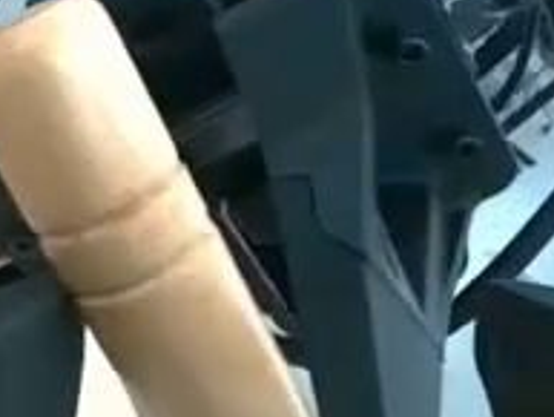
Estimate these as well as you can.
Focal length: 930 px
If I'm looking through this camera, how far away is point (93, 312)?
approx. 9.4 centimetres
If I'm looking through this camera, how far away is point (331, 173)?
approx. 12.6 centimetres
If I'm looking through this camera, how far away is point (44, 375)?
approx. 8.5 centimetres
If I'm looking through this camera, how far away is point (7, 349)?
approx. 7.5 centimetres
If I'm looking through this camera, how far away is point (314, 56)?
approx. 13.4 centimetres
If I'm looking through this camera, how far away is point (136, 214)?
approx. 9.1 centimetres
